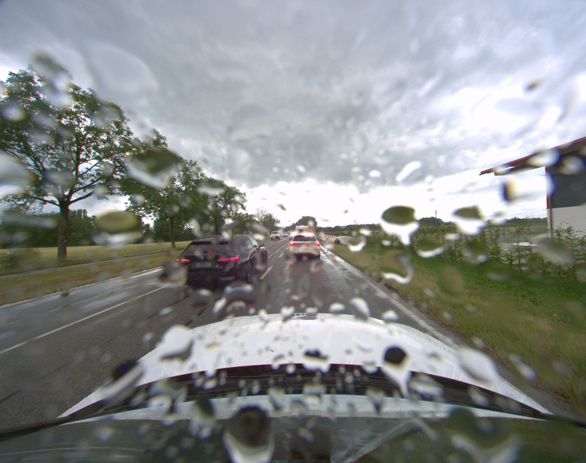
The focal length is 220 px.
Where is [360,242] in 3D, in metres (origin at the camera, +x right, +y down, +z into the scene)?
(7.87, 1.50, 27.33)

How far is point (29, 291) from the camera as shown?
749cm

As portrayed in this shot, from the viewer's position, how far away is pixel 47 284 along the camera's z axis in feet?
28.2

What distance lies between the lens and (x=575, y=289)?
18.1 ft

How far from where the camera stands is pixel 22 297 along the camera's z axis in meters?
6.16

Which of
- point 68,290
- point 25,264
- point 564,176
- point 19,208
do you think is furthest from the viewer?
point 564,176

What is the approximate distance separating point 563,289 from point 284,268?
8.34 meters

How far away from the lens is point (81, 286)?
7718 millimetres

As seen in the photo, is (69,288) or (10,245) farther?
(10,245)

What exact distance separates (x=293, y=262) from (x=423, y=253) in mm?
7941

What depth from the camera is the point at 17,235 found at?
77.4m

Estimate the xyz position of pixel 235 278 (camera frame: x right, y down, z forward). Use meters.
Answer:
(-1.44, 1.11, 5.11)

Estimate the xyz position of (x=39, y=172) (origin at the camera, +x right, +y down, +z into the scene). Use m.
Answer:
(-19.23, -4.24, 16.38)

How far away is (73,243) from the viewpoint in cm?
7878

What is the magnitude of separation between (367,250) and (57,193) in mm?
24551

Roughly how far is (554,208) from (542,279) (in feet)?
72.5

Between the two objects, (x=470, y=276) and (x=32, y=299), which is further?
(x=470, y=276)

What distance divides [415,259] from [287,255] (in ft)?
24.7

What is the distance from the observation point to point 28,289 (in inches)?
316

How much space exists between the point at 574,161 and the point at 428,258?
19399mm

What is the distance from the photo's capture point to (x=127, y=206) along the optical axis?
95.6 feet

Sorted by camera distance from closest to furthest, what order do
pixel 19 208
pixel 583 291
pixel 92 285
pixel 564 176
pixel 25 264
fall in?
pixel 583 291
pixel 92 285
pixel 25 264
pixel 19 208
pixel 564 176

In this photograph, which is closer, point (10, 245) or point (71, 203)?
point (71, 203)
